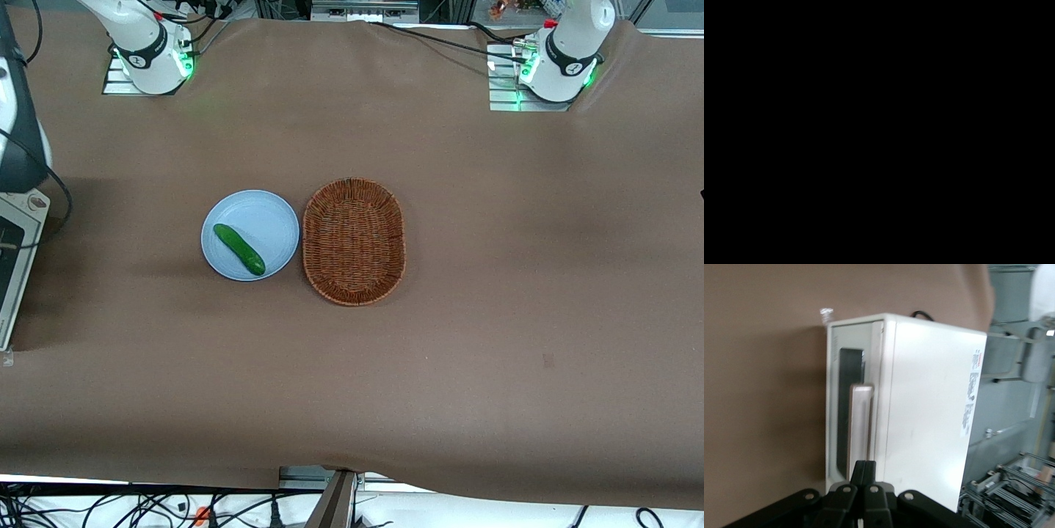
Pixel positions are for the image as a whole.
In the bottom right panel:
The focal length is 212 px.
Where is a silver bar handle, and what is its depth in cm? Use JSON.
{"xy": [859, 429], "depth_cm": 26.0}
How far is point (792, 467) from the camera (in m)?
0.416
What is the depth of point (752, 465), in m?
0.372
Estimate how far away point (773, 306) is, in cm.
34.2
